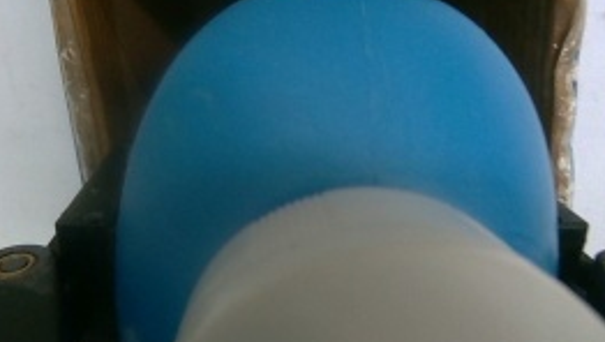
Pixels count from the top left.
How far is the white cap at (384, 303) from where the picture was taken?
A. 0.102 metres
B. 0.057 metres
B. 0.057 metres
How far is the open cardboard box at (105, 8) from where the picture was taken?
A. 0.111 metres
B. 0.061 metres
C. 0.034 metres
A. 0.111 metres
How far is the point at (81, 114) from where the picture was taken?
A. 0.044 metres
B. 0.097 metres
B. 0.097 metres
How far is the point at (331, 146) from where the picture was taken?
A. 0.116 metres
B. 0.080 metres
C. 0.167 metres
B. 0.080 metres
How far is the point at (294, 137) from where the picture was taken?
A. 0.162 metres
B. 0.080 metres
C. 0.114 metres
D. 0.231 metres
B. 0.080 metres
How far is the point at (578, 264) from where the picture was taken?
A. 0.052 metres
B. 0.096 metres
B. 0.096 metres
